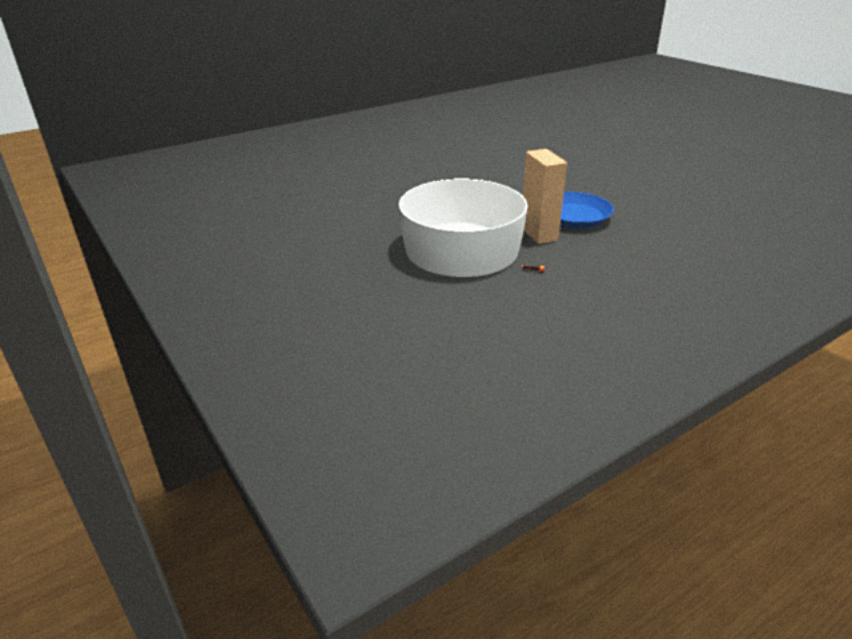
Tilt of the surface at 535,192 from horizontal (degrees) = 90
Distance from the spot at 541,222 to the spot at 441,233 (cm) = 17.6
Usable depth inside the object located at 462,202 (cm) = 6.8
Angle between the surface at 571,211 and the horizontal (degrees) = 0
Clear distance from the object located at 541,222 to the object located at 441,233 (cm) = 2.2
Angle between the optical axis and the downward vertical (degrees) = 56
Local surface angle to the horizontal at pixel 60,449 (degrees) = 90
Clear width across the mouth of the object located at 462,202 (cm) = 17.3
